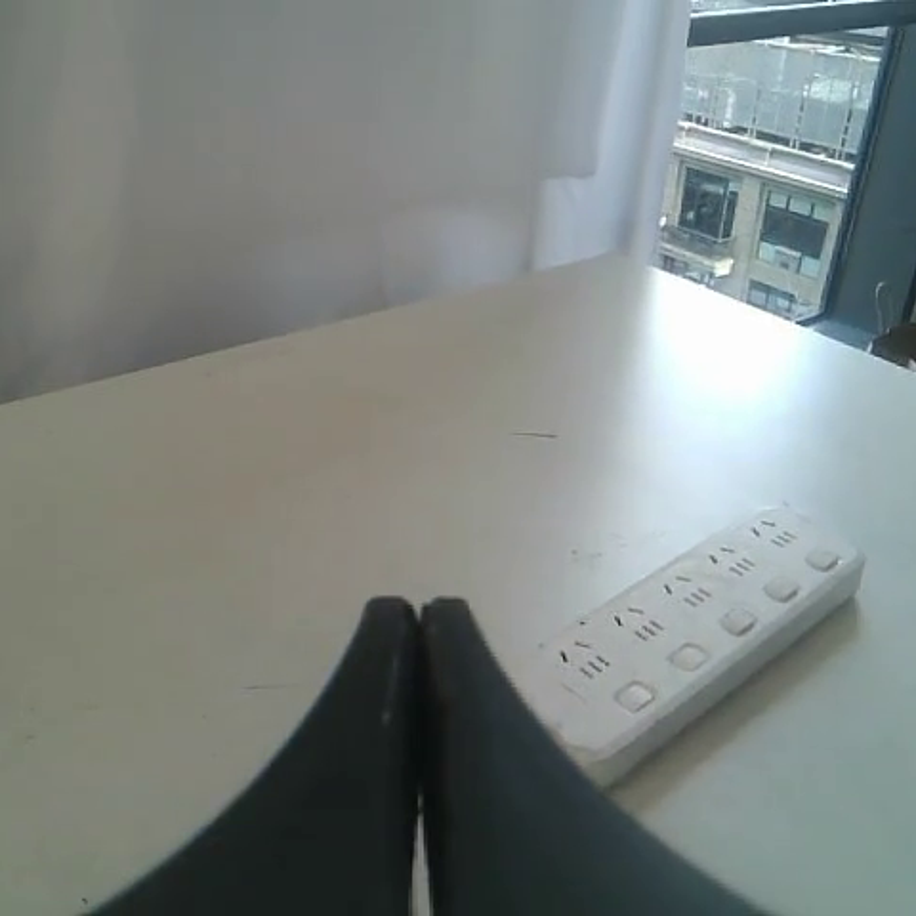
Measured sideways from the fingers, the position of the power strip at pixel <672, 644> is 13.1 centimetres right.
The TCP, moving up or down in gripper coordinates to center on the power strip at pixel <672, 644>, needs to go 19.7 centimetres down.
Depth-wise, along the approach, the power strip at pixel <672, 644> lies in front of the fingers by 29.6 centimetres.
